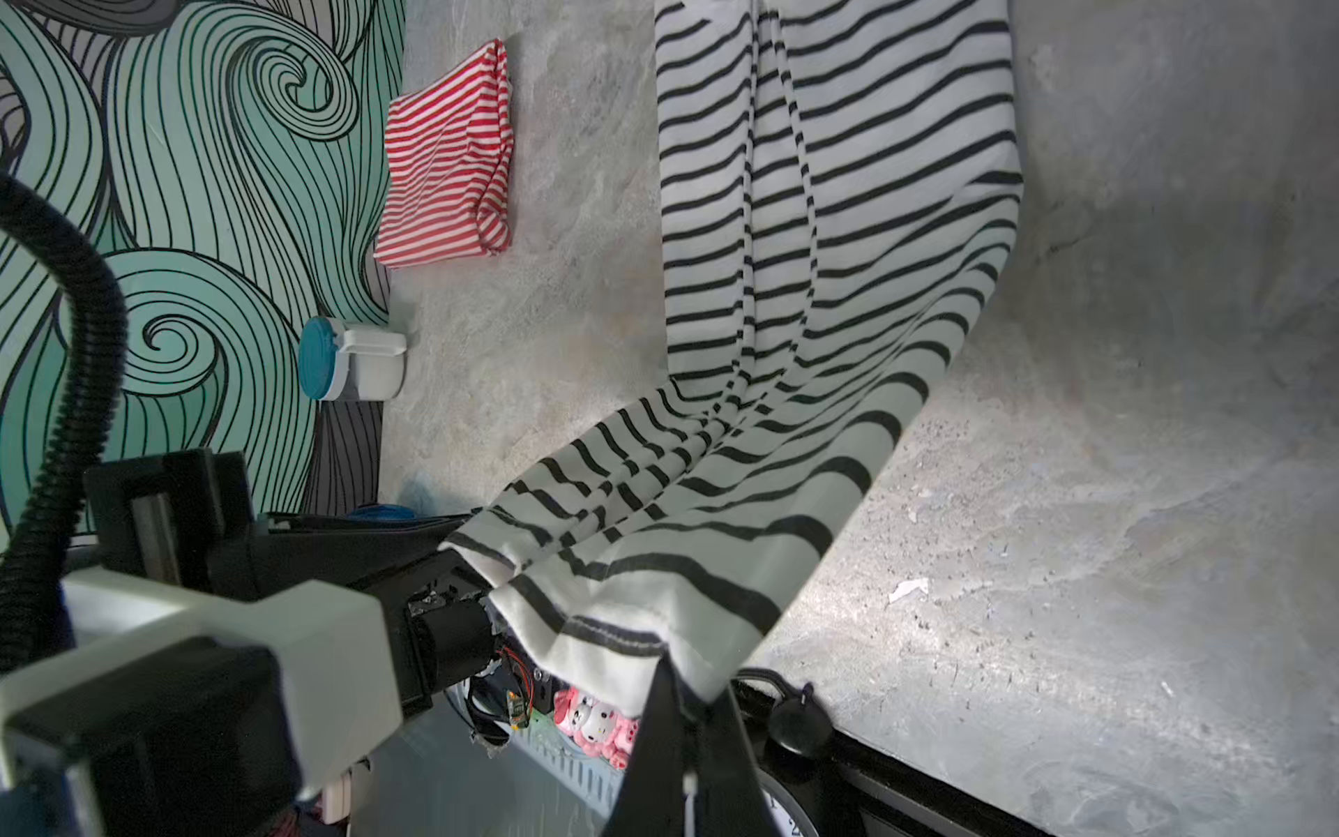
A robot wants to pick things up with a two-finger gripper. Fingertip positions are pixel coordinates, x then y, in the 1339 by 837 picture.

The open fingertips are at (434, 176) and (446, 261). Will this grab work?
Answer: Yes

